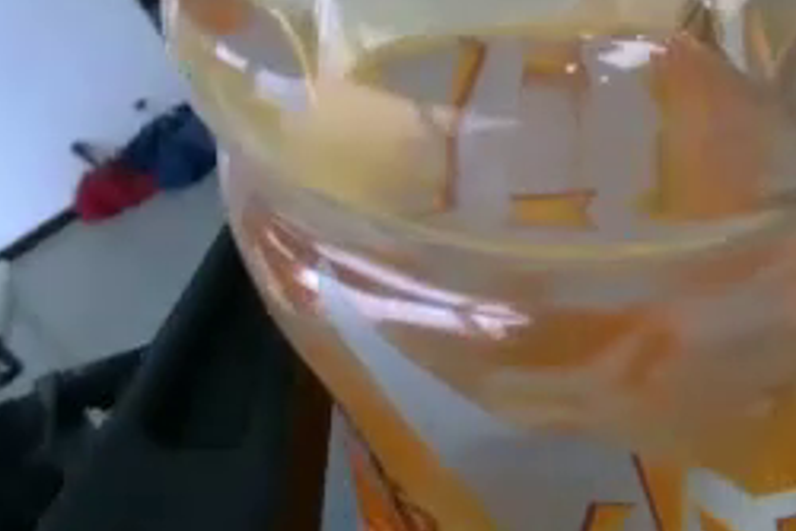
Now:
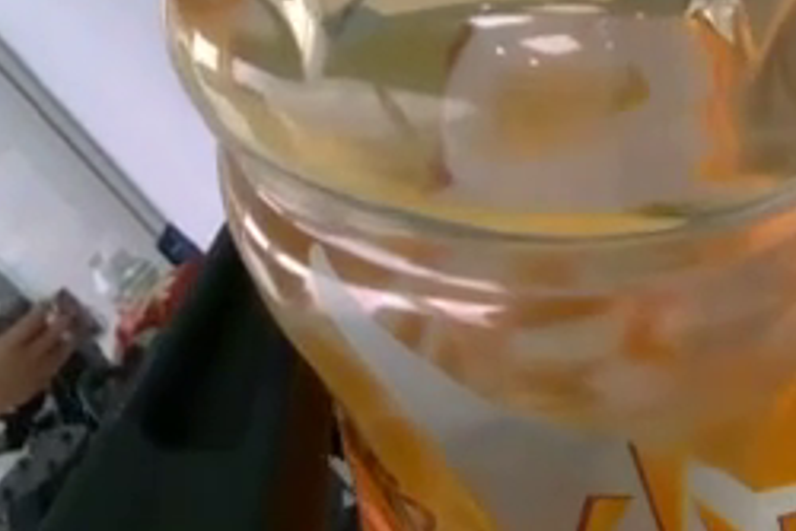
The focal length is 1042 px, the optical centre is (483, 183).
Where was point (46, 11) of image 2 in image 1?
out of view
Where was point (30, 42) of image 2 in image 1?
out of view
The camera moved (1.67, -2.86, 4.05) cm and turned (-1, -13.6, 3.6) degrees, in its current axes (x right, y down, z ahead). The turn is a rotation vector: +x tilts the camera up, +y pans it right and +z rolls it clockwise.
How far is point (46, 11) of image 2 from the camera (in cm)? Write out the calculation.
In image 1: out of view, so can't triangulate
Estimated depth ≈ 381.0 cm
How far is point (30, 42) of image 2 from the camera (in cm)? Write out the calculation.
In image 1: out of view, so can't triangulate
Estimated depth ≈ 382.0 cm
